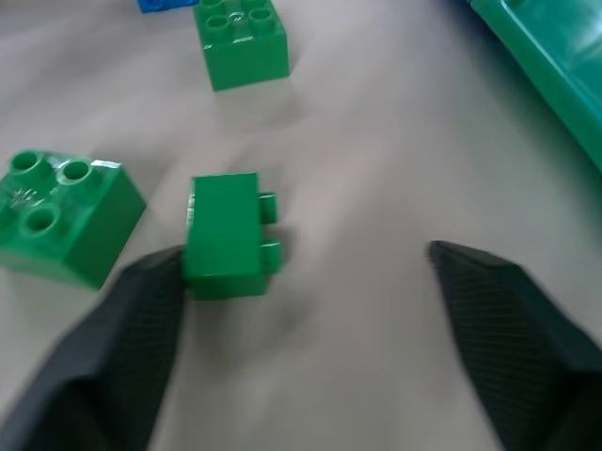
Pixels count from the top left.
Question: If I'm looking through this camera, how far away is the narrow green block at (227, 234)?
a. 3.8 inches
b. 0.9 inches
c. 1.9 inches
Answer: a

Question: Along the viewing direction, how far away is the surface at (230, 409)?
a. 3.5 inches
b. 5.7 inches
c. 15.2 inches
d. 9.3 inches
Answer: a

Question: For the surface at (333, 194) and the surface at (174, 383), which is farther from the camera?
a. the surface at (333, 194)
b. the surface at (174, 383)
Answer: a

